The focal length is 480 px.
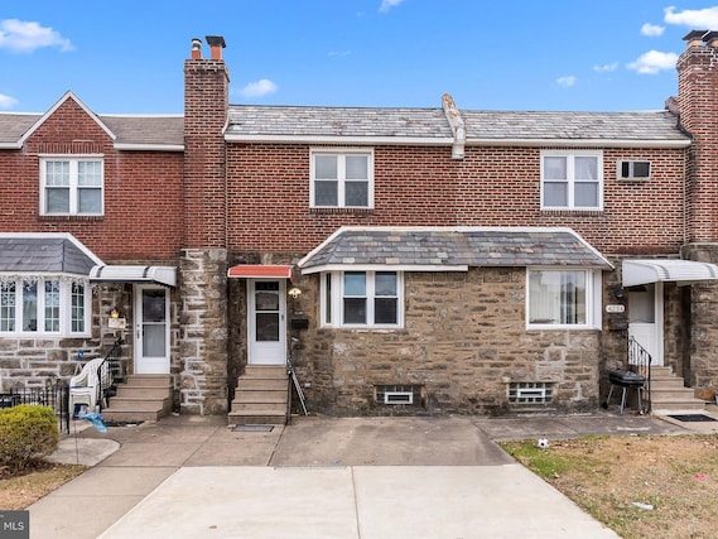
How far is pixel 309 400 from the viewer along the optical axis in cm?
1121

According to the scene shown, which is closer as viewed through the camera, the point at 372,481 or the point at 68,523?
the point at 68,523

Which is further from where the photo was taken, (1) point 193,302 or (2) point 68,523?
(1) point 193,302

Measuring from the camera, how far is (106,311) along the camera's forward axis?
1129 cm

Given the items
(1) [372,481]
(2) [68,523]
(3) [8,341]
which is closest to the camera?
(2) [68,523]

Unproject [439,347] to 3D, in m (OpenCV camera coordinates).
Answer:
(1.81, 1.76, 10.78)

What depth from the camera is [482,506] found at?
5976 mm

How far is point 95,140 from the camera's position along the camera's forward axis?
37.5 feet

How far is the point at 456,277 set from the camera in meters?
10.9

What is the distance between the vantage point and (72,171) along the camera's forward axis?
11486 mm

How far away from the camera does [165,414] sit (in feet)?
35.5

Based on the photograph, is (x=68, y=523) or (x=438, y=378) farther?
(x=438, y=378)

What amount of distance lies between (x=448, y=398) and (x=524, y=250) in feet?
12.5

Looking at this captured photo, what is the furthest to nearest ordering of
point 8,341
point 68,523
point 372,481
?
point 8,341 → point 372,481 → point 68,523

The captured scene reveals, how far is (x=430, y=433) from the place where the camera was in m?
9.32

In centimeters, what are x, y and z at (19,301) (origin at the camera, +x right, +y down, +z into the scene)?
(-784, 73, 1078)

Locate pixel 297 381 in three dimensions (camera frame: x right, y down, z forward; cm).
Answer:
(-147, 266, 1122)

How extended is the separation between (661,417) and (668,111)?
859cm

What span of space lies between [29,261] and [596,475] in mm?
11813

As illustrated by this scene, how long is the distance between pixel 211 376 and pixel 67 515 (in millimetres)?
5359

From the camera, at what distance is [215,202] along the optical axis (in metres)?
11.3

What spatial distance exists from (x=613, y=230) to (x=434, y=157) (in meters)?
4.89

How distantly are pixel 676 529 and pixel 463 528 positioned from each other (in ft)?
7.83
